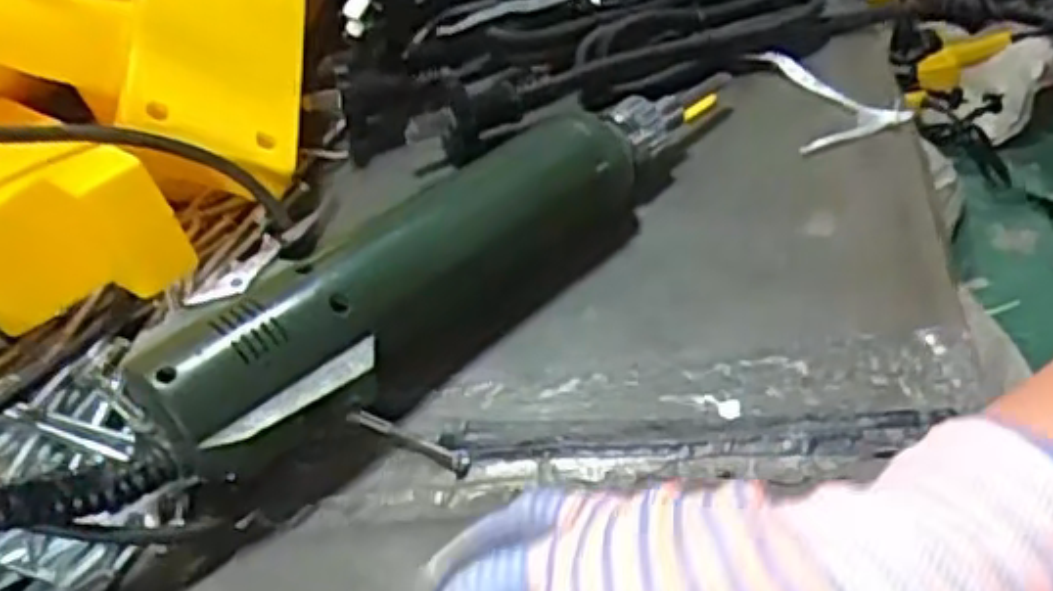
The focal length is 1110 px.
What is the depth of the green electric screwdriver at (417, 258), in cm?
37.6
